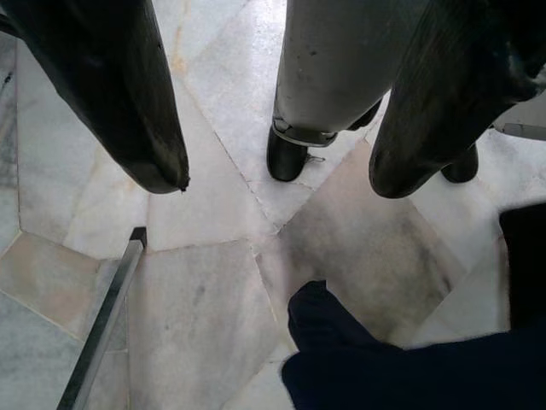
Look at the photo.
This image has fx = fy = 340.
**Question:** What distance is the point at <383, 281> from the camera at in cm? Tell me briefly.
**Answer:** It's roughly 61.8 centimetres from the lens.

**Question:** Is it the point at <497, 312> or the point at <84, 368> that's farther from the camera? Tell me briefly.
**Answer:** I think the point at <497, 312>.

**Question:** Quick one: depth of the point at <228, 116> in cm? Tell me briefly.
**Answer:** Looks like 61.5 centimetres.

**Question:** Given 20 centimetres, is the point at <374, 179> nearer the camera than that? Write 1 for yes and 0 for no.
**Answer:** 1

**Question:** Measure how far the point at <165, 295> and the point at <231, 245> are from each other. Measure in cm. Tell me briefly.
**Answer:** About 15.0 centimetres apart.

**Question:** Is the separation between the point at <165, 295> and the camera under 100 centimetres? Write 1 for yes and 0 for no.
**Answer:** 1

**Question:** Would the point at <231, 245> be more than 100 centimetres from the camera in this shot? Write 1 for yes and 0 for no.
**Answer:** 0

